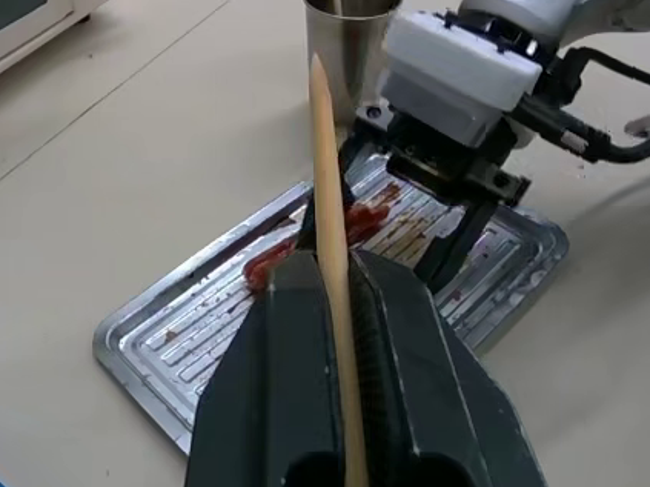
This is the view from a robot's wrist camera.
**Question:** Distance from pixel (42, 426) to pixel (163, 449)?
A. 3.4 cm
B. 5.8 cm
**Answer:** B. 5.8 cm

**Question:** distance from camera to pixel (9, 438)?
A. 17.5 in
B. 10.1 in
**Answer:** B. 10.1 in

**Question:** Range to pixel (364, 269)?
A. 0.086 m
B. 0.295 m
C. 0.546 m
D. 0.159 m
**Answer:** A. 0.086 m

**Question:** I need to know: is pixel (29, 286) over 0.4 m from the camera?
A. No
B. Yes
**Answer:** A. No

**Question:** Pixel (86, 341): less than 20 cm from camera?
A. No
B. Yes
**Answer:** A. No

